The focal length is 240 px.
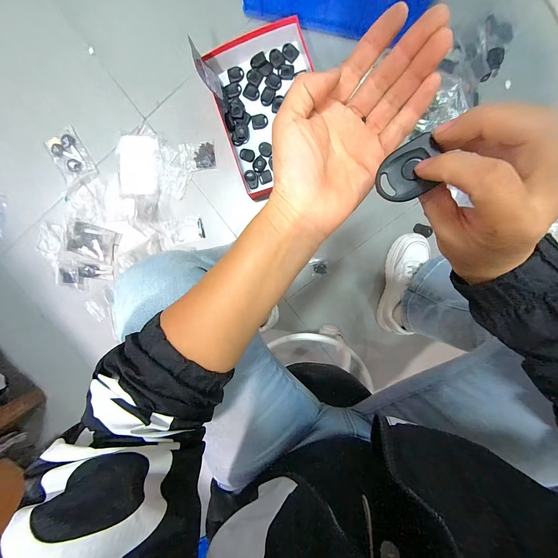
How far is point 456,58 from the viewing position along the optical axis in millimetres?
529

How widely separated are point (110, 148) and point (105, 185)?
0.09 m

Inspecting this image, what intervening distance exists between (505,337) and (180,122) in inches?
29.60

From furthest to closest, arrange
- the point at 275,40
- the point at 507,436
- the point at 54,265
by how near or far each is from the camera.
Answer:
1. the point at 54,265
2. the point at 275,40
3. the point at 507,436

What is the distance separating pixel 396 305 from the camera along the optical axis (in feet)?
1.81

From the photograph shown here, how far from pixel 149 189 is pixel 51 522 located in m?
0.66

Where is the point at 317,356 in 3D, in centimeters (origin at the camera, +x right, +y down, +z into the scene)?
(10.8, 21.6, 68.3)

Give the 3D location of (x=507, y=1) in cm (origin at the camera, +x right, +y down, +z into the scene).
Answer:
(49.4, -59.9, 52.9)

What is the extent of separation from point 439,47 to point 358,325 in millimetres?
604

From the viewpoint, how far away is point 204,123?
0.61m

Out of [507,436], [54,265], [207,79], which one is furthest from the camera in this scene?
[54,265]

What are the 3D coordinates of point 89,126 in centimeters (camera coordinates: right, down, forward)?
(-48.8, -39.3, 63.0)

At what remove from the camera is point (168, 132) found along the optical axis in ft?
2.06

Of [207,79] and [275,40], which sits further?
[275,40]

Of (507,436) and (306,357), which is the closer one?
(507,436)

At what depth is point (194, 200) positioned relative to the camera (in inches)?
25.42

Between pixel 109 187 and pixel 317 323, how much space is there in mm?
664

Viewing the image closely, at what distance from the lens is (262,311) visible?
0.611 ft

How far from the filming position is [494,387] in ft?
0.89

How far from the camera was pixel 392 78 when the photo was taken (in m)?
0.16

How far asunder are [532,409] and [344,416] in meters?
0.22

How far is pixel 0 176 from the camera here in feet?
2.30

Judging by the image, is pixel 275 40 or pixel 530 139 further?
pixel 275 40
